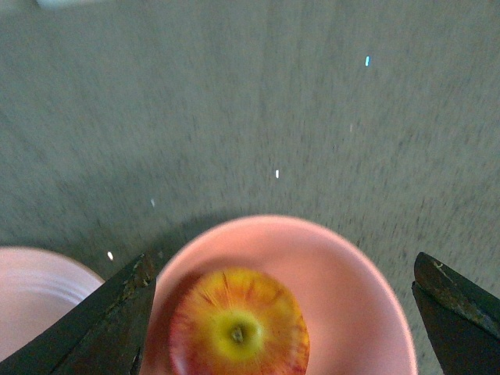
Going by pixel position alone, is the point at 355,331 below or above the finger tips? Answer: Below.
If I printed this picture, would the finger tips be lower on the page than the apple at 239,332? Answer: No.
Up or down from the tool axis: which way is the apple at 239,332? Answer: Down.
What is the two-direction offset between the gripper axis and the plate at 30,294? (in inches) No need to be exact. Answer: 6 in left and 3 in down.
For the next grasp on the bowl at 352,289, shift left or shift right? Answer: Right.
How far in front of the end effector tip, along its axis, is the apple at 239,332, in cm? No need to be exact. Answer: 1 cm.
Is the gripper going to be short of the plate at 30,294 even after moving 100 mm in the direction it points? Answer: No.
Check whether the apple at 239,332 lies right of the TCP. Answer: No.
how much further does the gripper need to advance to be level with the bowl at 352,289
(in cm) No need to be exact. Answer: 4 cm.
